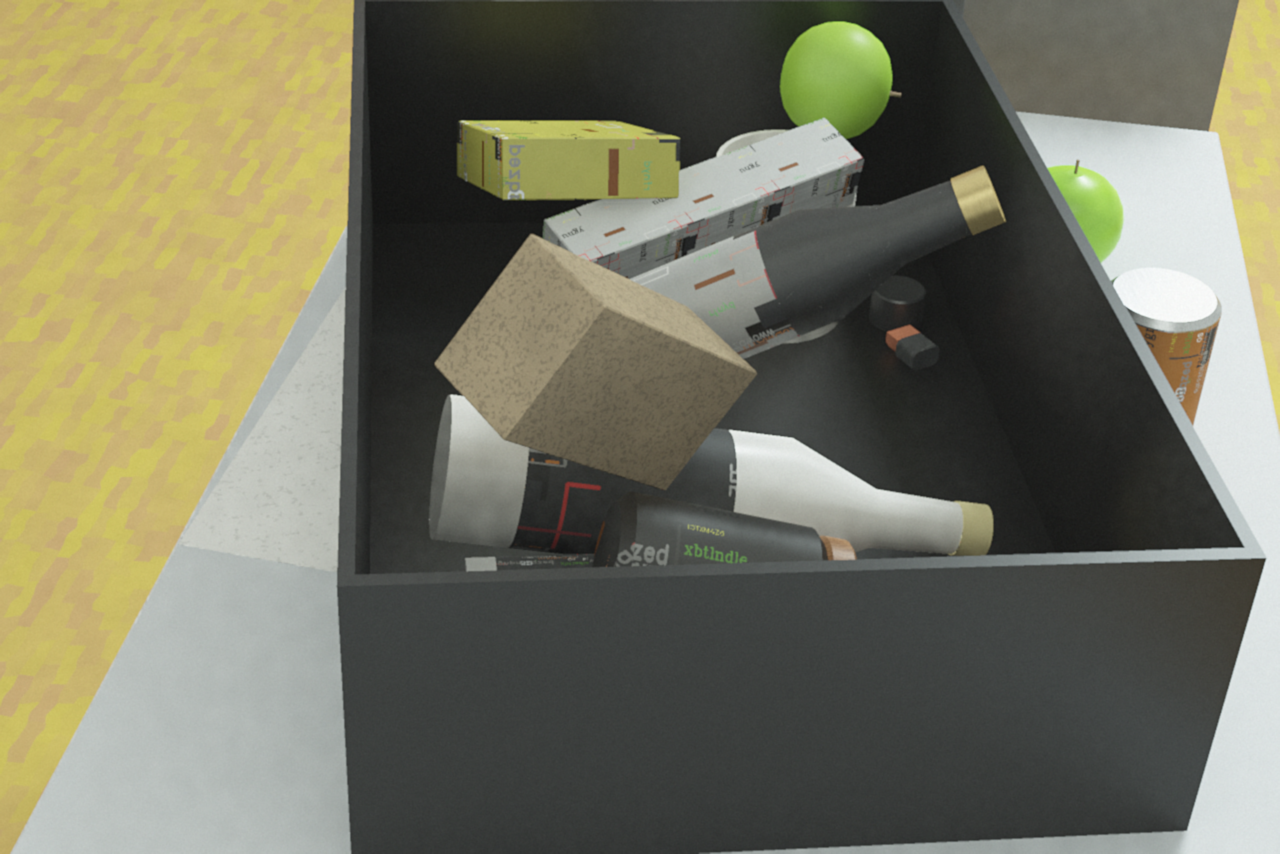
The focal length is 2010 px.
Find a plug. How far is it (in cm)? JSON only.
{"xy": [912, 347], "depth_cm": 128.1}
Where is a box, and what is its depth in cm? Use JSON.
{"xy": [593, 367], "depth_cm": 88.9}
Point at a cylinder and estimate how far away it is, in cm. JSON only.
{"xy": [897, 304], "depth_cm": 130.5}
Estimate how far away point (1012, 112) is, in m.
1.218
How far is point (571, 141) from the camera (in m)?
1.149
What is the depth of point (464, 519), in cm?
102.2
